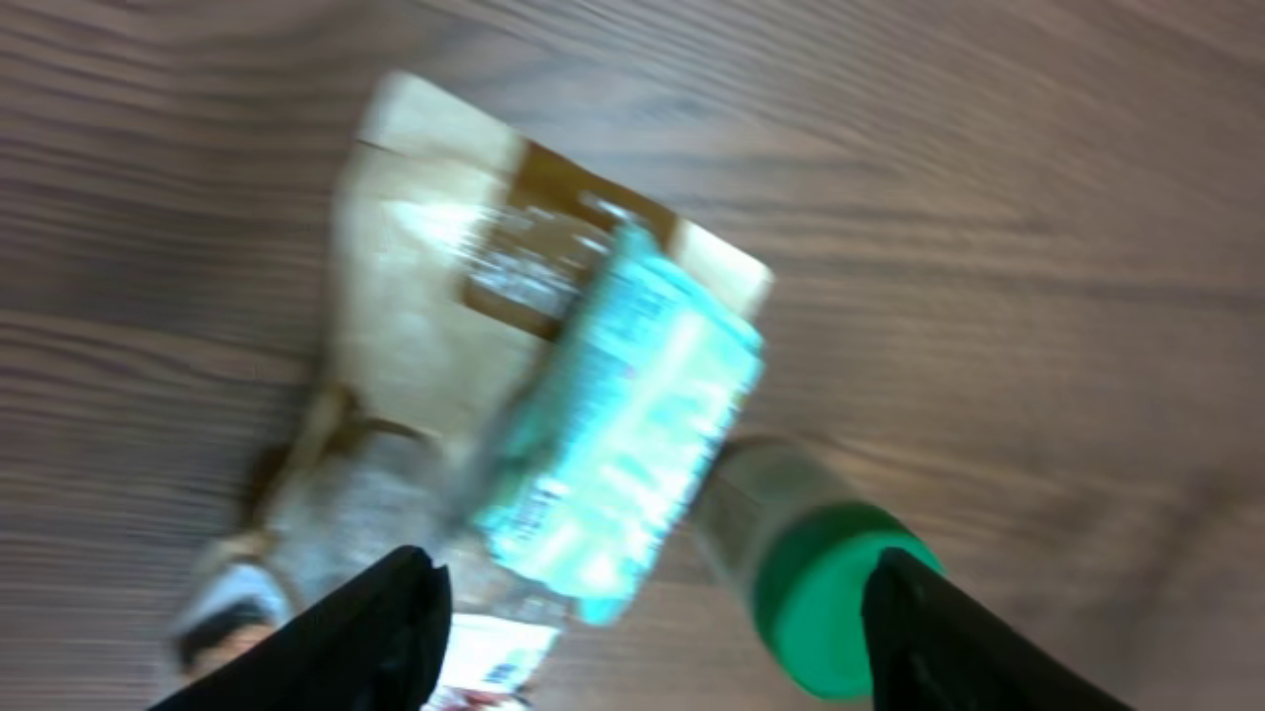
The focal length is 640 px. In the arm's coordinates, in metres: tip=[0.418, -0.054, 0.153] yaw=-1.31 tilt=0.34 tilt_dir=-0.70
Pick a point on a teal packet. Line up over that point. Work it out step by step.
Teal packet: pixel (635, 401)
Spot straight below the gripper: (519, 352)
Gap right in the image ≈ 0.036 m
Gap up in the image ≈ -0.015 m
Image right, in the arm's axes = (cos(yaw), sin(yaw)) = (cos(-1.31), sin(-1.31)) = (0.258, -0.966)
Image up, in the arm's axes = (-sin(yaw), cos(yaw)) = (0.966, 0.258)
Move = gap right × image right + gap up × image up = 0.036 × (0.258, -0.966) + (-0.015) × (0.966, 0.258) = (-0.005, -0.039) m
Goal = tip + move = (0.418, -0.054) + (-0.005, -0.039) = (0.413, -0.093) m
Length of the move = √((-0.005)² + (-0.039)²) = 0.039 m
Lined up before the move (within 0.02 m)? 0.039 ≥ 0.02, so no
